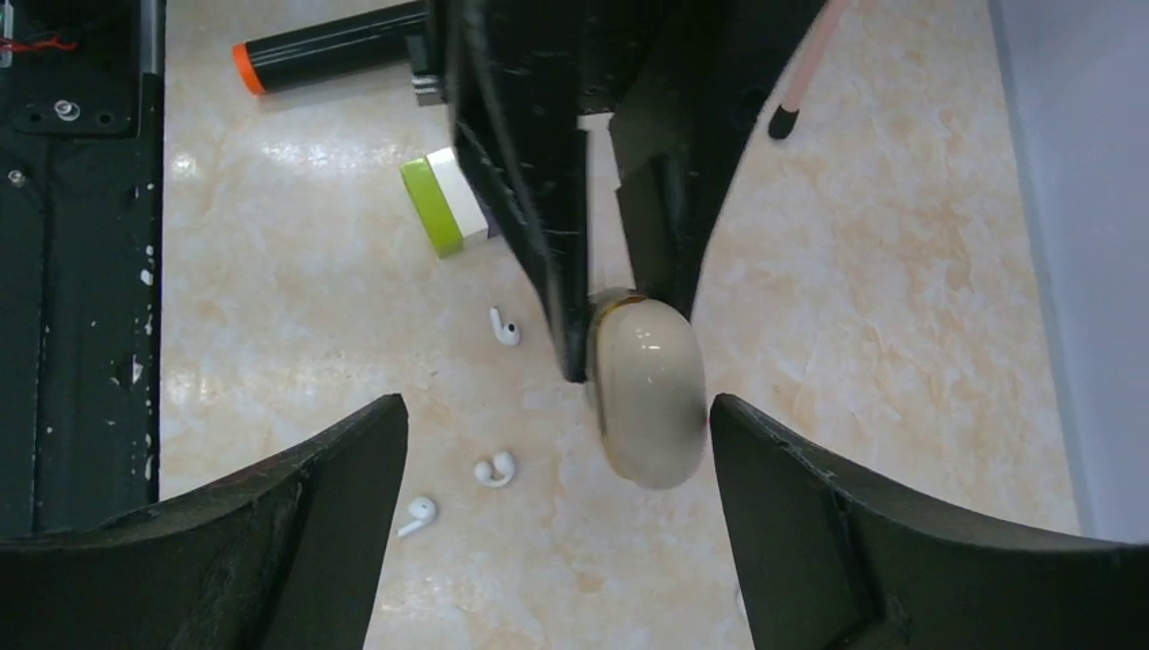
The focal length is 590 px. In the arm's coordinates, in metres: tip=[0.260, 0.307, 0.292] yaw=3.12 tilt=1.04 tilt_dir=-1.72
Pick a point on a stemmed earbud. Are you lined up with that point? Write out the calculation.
Stemmed earbud: at (504, 461)
Going straight down, the gripper lands at: (484, 419)
Offset right in the picture ≈ 0.015 m
Offset up in the picture ≈ -0.029 m
Picture right, in the arm's axes = (cos(yaw), sin(yaw)) = (cos(3.12), sin(3.12)) = (-1.000, 0.022)
Picture up, in the arm's axes = (-sin(yaw), cos(yaw)) = (-0.022, -1.000)
Move = offset right · picture right + offset up · picture up = 0.015 · (-1.000, 0.022) + (-0.029) · (-0.022, -1.000) = (-0.014, 0.029) m
Goal = tip + move = (0.260, 0.307) + (-0.014, 0.029) = (0.246, 0.336) m
Length of the move = √((-0.014)² + 0.029²) = 0.032 m
Lined up (within 0.02 m)? 0.032 ≥ 0.02, so no
